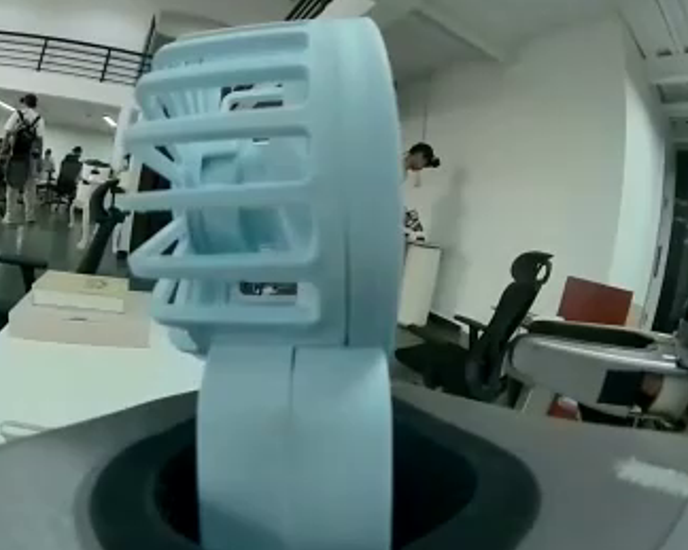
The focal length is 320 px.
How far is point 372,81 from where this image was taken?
0.06 metres

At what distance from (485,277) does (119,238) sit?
3.40m

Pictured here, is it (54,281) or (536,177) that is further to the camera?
(536,177)

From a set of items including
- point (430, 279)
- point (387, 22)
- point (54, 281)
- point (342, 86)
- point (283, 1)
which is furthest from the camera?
point (283, 1)

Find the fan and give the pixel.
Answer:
(262,304)

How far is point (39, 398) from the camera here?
0.38 m

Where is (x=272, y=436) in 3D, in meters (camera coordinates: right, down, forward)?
(-0.016, 0.039, 0.073)

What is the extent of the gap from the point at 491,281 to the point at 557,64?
1.73m

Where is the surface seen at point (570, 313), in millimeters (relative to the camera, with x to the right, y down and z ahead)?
(1458, 283, 1909)

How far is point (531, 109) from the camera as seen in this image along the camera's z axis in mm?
2111

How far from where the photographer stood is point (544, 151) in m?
2.08

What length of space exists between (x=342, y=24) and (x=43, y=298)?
2.646 feet

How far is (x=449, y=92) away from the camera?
2770mm

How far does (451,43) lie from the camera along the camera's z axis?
7.624ft

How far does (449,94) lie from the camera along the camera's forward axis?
2770 millimetres

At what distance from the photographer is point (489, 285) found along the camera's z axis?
2507mm

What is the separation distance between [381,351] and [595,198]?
2426 mm
